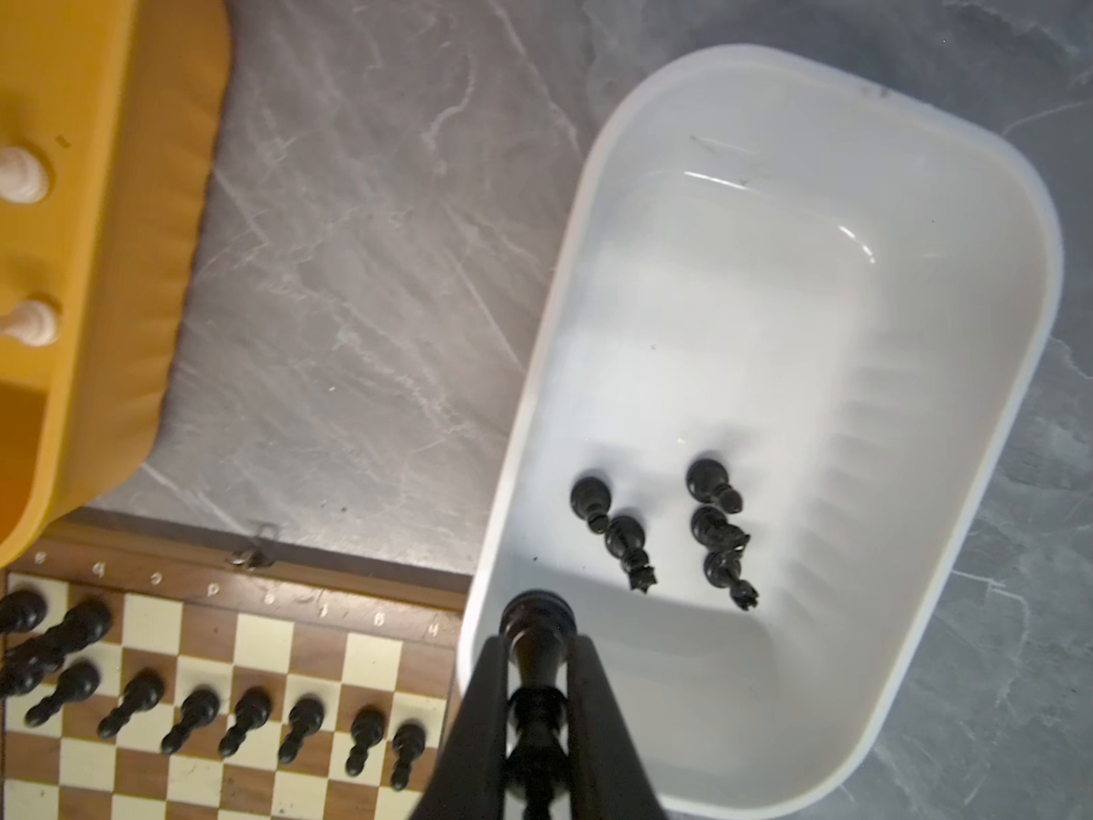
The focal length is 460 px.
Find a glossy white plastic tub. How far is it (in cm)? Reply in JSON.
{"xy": [809, 277], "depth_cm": 21.0}
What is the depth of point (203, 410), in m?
0.213
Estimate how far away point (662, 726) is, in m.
0.210
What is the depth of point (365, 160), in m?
0.199
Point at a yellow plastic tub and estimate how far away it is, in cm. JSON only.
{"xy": [8, 462], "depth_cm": 20.7}
